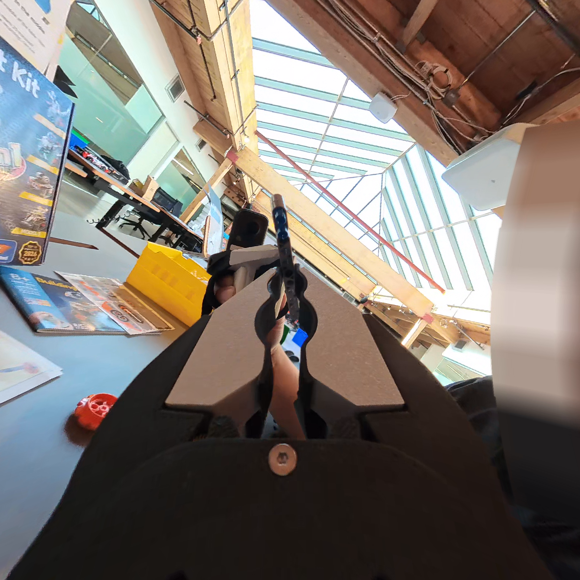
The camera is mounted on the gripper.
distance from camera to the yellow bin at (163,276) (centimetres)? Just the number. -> 54.0
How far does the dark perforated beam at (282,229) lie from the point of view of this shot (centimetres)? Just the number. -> 12.7
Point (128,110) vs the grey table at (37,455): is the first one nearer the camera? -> no
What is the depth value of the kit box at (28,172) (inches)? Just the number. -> 11.1
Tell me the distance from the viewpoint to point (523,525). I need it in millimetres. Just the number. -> 210
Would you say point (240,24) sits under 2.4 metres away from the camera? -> no
